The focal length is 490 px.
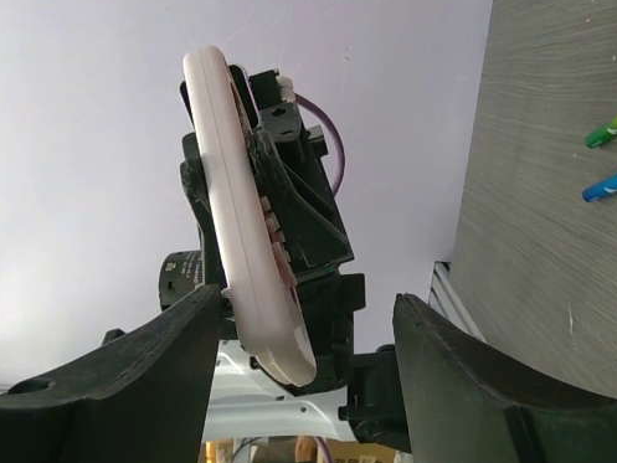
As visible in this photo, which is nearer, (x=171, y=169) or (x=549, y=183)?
(x=549, y=183)

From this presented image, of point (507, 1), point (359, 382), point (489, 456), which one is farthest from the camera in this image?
point (507, 1)

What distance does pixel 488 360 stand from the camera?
0.090m

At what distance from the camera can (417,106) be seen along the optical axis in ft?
2.229

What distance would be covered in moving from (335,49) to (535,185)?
35.0 centimetres

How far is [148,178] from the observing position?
2.399 feet

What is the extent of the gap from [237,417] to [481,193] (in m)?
0.374

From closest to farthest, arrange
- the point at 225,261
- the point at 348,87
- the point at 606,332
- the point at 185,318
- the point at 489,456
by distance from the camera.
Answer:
1. the point at 489,456
2. the point at 185,318
3. the point at 225,261
4. the point at 606,332
5. the point at 348,87

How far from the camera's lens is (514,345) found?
0.452m

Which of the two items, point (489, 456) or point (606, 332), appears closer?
point (489, 456)

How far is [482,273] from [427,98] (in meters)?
0.265

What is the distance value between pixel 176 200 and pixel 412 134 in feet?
1.190

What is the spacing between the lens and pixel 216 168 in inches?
6.34

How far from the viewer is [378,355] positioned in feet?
1.526

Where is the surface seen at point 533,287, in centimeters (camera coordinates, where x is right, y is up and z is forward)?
(19.9, -4.9, 42.3)

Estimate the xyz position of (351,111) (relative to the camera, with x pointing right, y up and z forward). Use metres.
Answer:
(0.061, 0.169, 0.687)

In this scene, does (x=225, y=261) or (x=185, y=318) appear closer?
(x=185, y=318)

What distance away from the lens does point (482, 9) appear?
633 millimetres

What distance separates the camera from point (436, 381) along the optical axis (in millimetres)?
95

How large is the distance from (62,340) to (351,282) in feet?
2.227

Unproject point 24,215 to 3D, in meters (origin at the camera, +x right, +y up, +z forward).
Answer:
(-0.443, 0.025, 0.759)

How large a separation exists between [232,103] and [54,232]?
70.1cm

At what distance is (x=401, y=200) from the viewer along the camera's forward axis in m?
0.724
